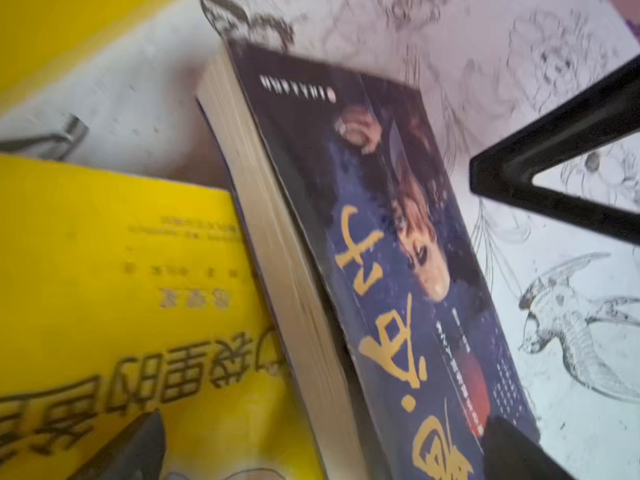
Query: Looking at this photo, what's the depth of the dark book at x=408, y=266 (centimeters)? Number only.
Result: 16.2
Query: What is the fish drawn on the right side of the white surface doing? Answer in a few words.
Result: It's a bird, not a fish.
Query: Give the depth of pixel x=488, y=431 relative to the camera. Use centimeters. Number only.
Result: 9.2
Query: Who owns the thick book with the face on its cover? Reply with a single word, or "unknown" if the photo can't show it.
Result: Unknown
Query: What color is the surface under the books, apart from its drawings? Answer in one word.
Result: White
